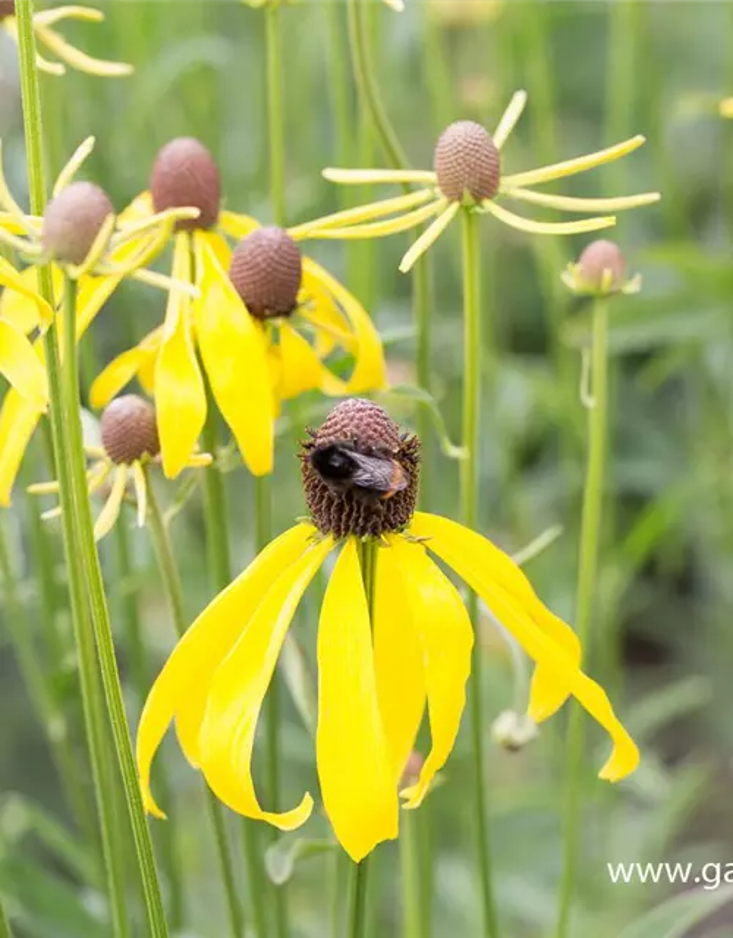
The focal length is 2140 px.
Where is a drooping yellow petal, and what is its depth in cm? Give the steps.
Position in the image: (351, 717)
Opposite edges: (348, 541), (362, 858)
Size in the image = sqrt((362 - 348)**2 + (858 - 541)**2) = 317 px
Real size ~ 4.2 cm
Distance = focal length * real size / size in the image = 2140 * 4.2 / 317 = 28.4 cm
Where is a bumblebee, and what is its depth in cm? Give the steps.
Position in the image: (358, 472)
Opposite edges: (308, 456), (406, 485)
Size in the image = sqrt((406 - 308)**2 + (485 - 456)**2) = 102 px
Real size ~ 1.4 cm
Distance = focal length * real size / size in the image = 2140 * 1.4 / 102 = 29.4 cm
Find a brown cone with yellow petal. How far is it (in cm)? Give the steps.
Position in the image: (361, 472)
Opposite edges: (356, 399), (362, 537)
Size in the image = sqrt((362 - 356)**2 + (537 - 399)**2) = 138 px
Real size ~ 1.9 cm
Distance = focal length * real size / size in the image = 2140 * 1.9 / 138 = 29.5 cm
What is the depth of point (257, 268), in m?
0.336
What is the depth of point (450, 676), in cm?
29.1
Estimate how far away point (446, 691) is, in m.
0.291
